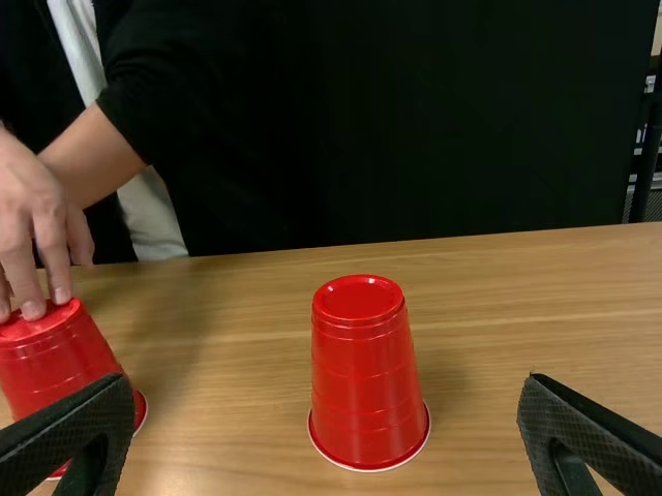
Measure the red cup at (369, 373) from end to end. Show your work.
Actual size ≈ 13.6 cm
Edge pixels: (369, 275), (369, 470)
Apparent size = 470 − 275 = 195 px
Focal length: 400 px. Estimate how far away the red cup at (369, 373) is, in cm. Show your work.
Depth = focal length × actual size / apparent size = 400 × 13.6 / 195 = 27.9 cm
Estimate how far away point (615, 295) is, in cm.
43.3
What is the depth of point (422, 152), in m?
0.701
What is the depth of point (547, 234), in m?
0.595
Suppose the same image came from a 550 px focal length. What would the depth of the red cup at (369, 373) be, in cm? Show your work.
Depth = focal length × actual size / apparent size = 550 × 13.6 / 195 = 38.4 cm
